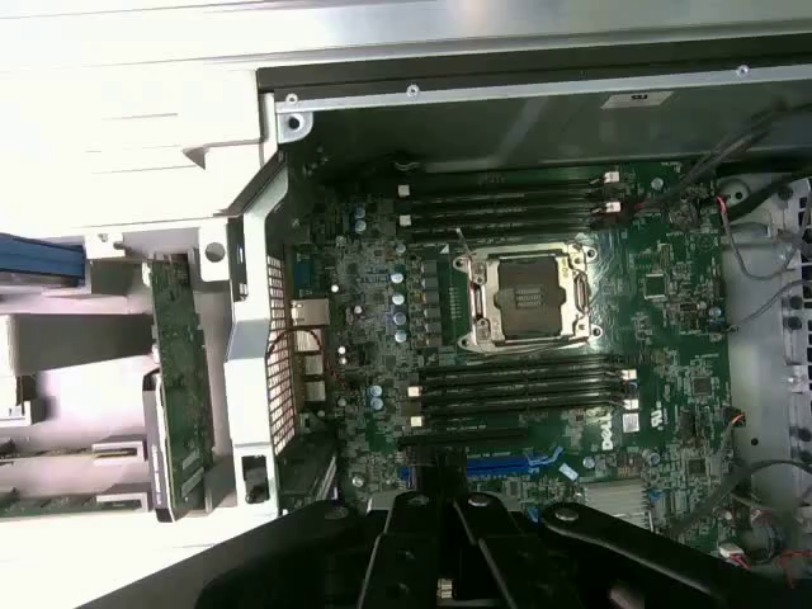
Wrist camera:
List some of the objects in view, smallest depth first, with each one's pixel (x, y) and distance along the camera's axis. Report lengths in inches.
- black cable: [742, 140]; 10.5 in
- blue plastic part: [18, 254]; 10.7 in
- blue plastic part: [510, 464]; 13.6 in
- black cable: [706, 506]; 13.8 in
- black memory slot: [468, 437]; 13.8 in
- black memory slot: [586, 198]; 13.8 in
- black memory slot: [604, 383]; 13.8 in
- black memory slot: [481, 209]; 13.8 in
- black memory slot: [449, 188]; 13.8 in
- black memory slot: [478, 218]; 13.8 in
- black memory slot: [585, 400]; 13.8 in
- black memory slot: [581, 366]; 13.8 in
- black memory slot: [565, 227]; 13.9 in
- green computer motherboard: [627, 416]; 14.0 in
- black cable: [754, 201]; 14.5 in

